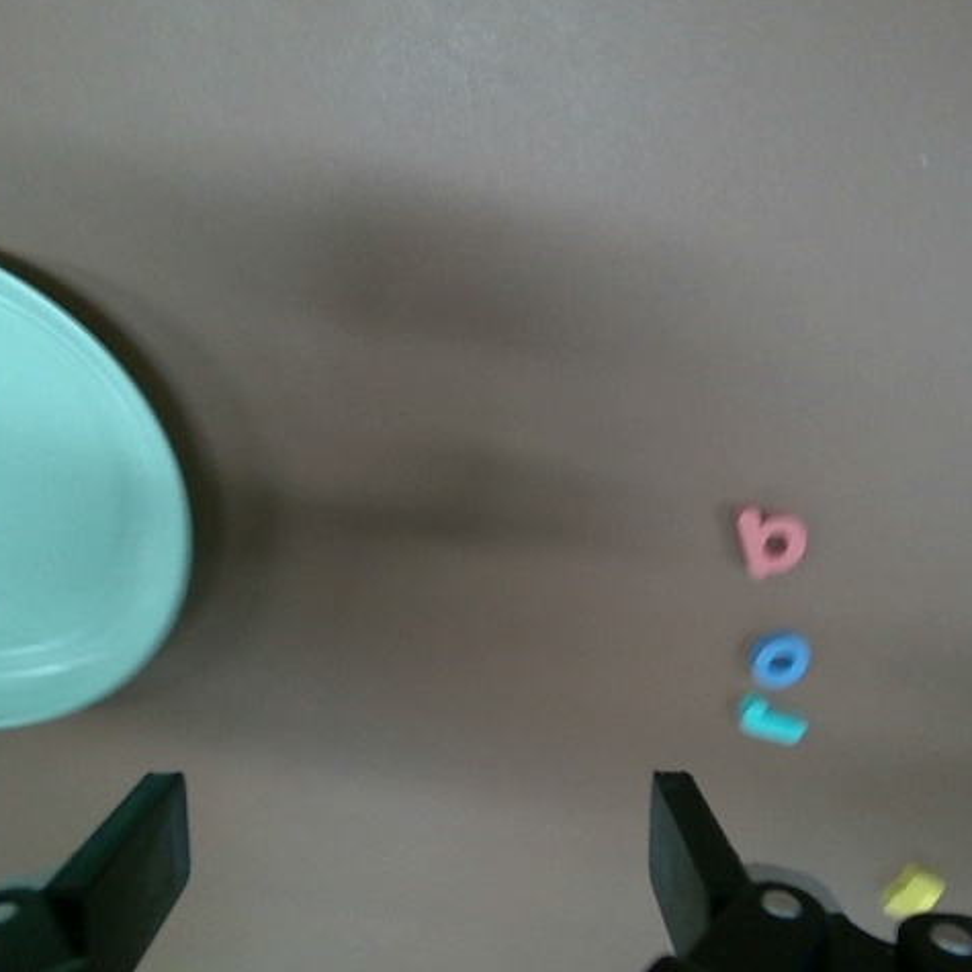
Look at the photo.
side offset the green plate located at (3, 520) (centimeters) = left 17.7
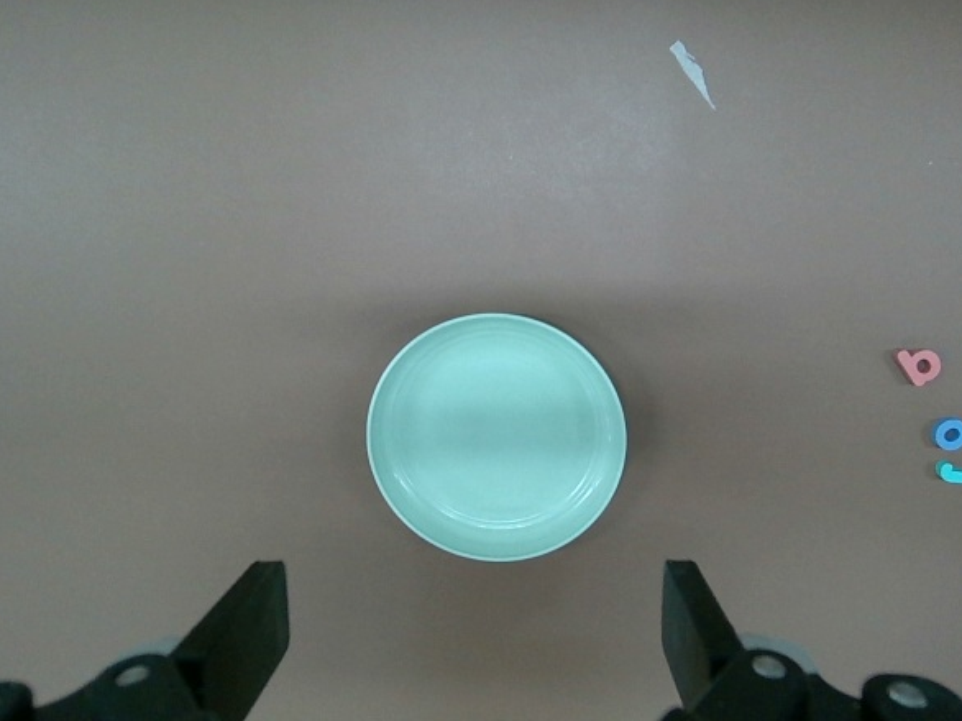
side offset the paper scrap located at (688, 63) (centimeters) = right 13.3
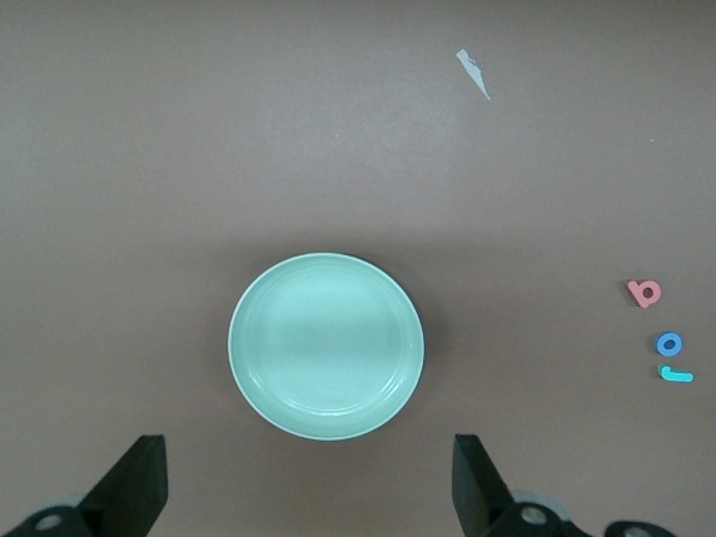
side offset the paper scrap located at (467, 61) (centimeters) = right 13.0
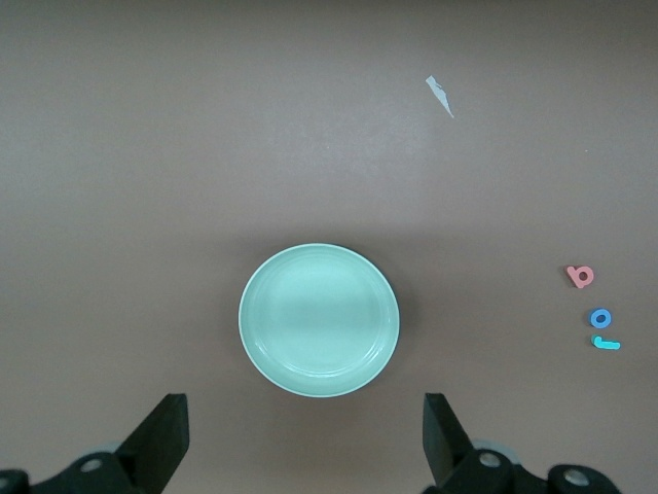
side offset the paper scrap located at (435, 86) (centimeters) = right 13.0
